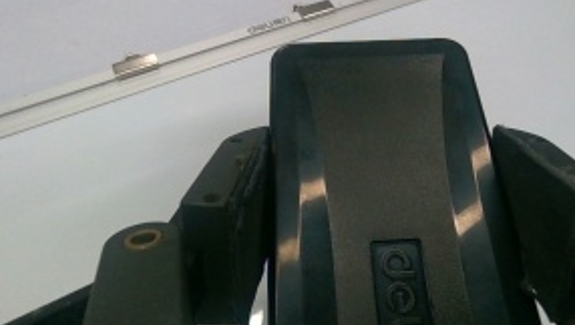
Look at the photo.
From the camera, how far is the black whiteboard eraser at (382, 215)? Report lengths in cm. -> ~7.9 centimeters
what depth is the point at (419, 9) at
Report lengths in cm. -> ~22.9 centimeters
Range to the point at (519, 233)? Report lengths in cm. -> ~7.6 centimeters
the depth at the point at (519, 169)? Report lengths in cm. -> ~7.7 centimeters
Report the depth value at the point at (533, 273). Report lengths in cm. -> ~7.2 centimeters
What's the depth to the point at (79, 43)? Report lengths in cm. -> ~22.6 centimeters
Give the depth of the point at (89, 7) relative to the camera. Report lengths in cm. -> ~24.0 centimeters
